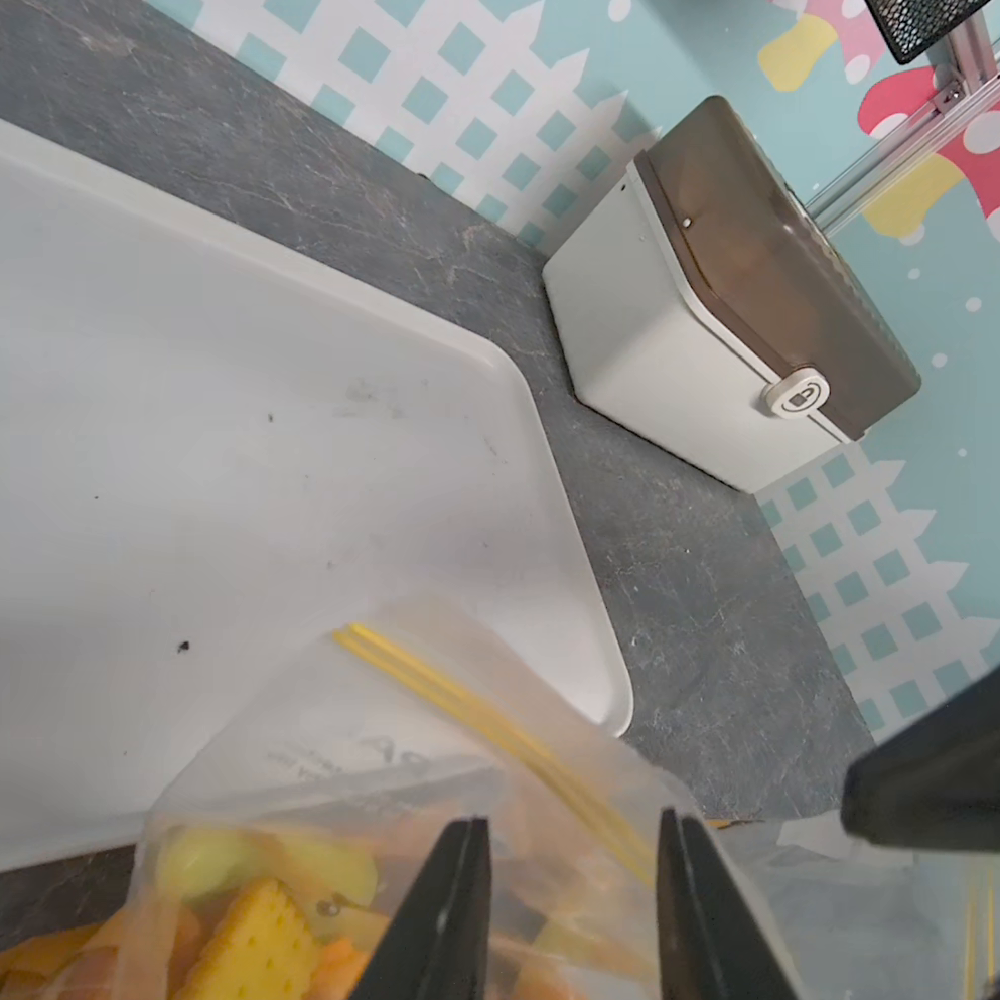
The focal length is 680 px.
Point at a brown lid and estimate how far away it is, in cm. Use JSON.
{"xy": [769, 275], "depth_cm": 50.5}
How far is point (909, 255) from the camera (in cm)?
78.7
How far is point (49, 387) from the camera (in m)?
0.247
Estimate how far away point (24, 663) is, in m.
0.199
